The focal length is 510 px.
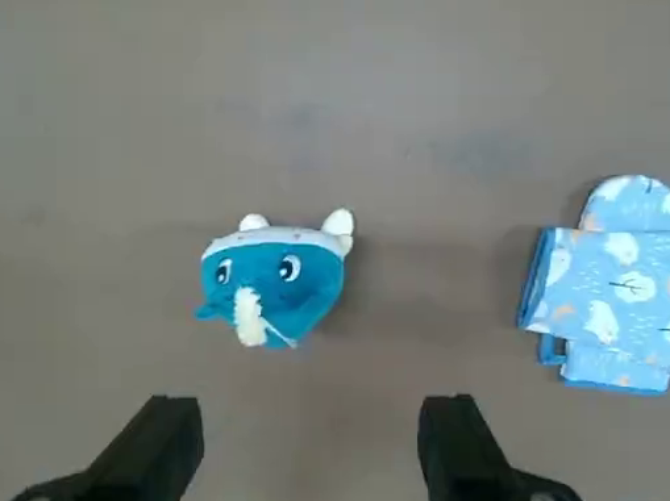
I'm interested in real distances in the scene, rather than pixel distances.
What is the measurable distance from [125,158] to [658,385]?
2.330 feet

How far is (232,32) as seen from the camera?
587mm

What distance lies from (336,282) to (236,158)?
224mm

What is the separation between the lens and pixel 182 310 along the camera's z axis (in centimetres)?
65.8

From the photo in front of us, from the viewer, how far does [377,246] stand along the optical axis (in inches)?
24.51

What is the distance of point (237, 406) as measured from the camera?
67.9cm

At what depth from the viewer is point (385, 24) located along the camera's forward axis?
0.573m

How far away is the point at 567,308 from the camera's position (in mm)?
579

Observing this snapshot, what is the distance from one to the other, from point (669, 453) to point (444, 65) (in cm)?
57.1

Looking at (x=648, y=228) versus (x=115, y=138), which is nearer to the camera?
(x=648, y=228)

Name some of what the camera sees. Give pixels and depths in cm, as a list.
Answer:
- doll (271,278): 45.0 cm
- mitt (632,308): 58.7 cm

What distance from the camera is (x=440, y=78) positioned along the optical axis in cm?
57.9

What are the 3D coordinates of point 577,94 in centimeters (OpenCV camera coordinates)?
(27.7, -17.9, 57.1)

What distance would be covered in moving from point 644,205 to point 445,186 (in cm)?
22.6

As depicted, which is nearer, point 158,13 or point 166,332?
point 158,13

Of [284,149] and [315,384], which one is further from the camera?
[315,384]

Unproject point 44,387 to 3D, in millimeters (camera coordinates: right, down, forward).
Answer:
(-393, 185, 695)

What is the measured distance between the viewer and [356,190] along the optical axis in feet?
2.003
